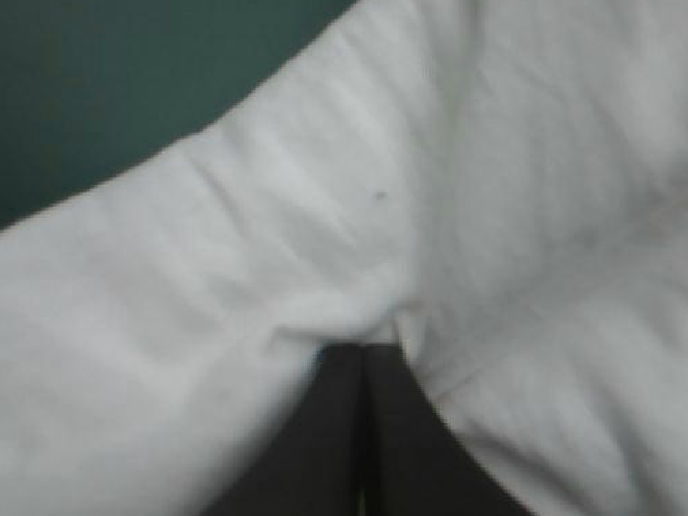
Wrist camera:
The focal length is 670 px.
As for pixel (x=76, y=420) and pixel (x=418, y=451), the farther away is pixel (x=76, y=420).
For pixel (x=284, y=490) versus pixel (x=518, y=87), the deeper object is pixel (x=518, y=87).
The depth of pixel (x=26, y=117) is 11 centimeters.
